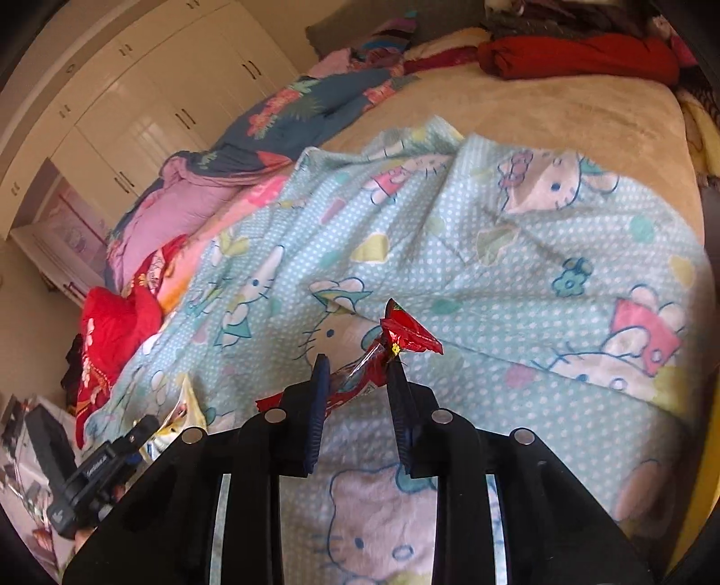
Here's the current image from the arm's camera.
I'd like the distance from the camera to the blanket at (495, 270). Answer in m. 0.157
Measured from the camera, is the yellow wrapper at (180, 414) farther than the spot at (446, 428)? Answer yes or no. yes
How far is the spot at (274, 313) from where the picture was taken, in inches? 9.5
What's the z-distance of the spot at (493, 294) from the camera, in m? 0.151
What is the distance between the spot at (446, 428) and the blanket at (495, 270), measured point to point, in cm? 12.0
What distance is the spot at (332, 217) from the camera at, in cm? 27.5
